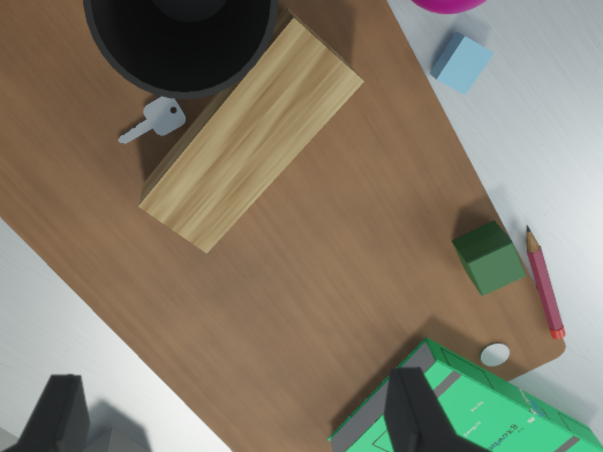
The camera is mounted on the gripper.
distance gripper fingertips→the key at <157, 119>? In mm, please. Format: JSON
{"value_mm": 250}
In the wrist-mounted camera's picture, how far above or below the tool's aim does the cup at <181, 27> appear? In mm, please. Format: JSON Count down as positive.
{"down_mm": -35}
Report the block at <461, 63>'s offset above or below the gripper's aim line in the gripper frame. In mm, please. Format: JSON Positive means down.
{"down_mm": -14}
How far does the hand have to reach forward to get level with the coin at <494, 354>? In mm, please. Format: JSON
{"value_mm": 250}
How far should the hand move laterally to line up with the block at <249, 134>? In mm, please. Format: JSON Use signs: + is right.
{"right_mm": 10}
How far must the end effector travel sideways and vertically to aim directly at point <119, 27>? In mm, please. Format: JSON Positive means right and down.
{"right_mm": -48, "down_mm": -47}
